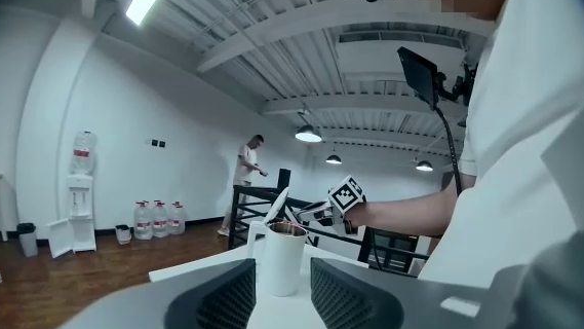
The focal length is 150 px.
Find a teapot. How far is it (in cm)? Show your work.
Position in the image: (283, 255)
Edges: (247, 236), (304, 245)
Apparent size = sqrt((304 - 247)**2 + (245 - 236)**2) = 58 px
Real size ~ 18.7 cm
Distance from the camera = focal length * real size / apparent size = 150 * 18.7 / 58 = 48.4 cm
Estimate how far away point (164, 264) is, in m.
1.34
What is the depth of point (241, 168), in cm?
253.3
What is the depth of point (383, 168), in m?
4.19
